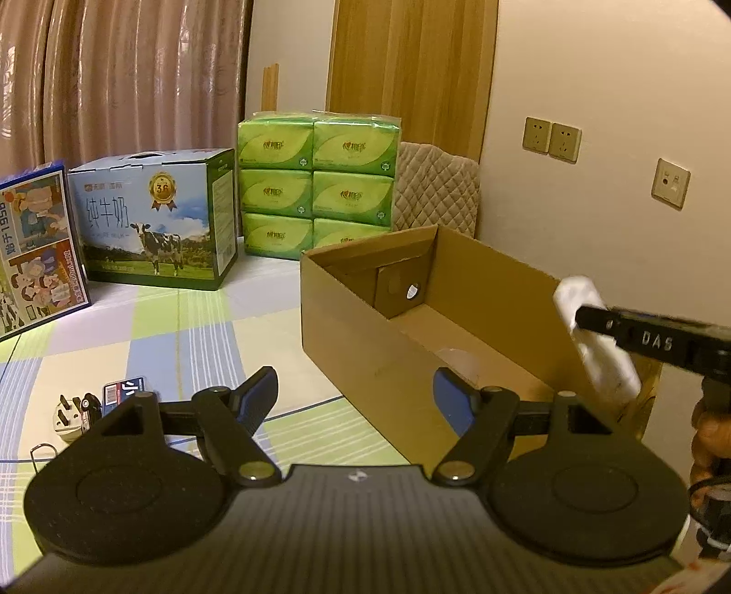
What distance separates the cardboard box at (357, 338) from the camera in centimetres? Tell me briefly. 28.7 cm.
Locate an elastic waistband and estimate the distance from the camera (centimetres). I can't tell, because I don't see any elastic waistband.
